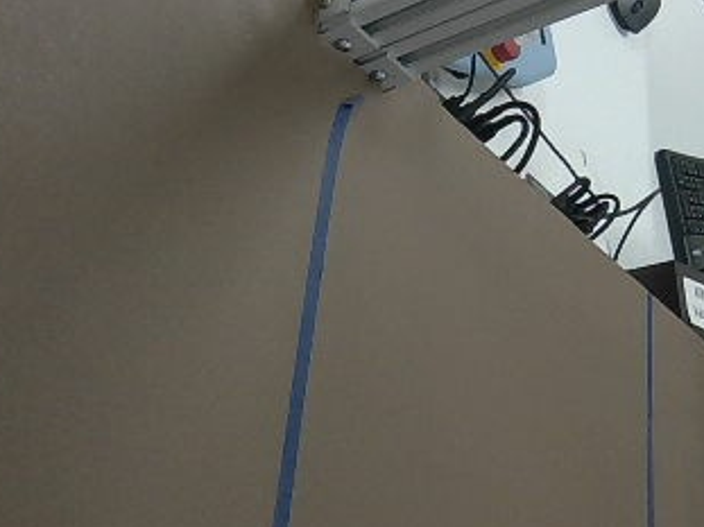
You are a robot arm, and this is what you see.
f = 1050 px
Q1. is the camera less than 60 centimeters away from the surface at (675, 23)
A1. No.

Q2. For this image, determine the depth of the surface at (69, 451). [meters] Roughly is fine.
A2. 0.41

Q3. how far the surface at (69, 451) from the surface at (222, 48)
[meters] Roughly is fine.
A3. 0.22

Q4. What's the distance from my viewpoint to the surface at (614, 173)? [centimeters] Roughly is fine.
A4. 114

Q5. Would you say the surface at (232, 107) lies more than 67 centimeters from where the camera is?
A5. No.

